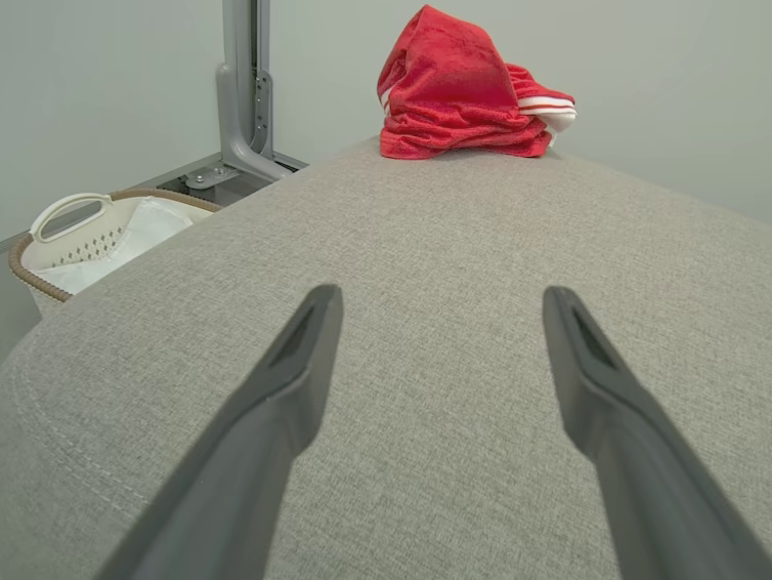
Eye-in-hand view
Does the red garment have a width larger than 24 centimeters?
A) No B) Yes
A) No
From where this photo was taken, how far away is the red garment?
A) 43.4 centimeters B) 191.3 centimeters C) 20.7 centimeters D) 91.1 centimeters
A) 43.4 centimeters
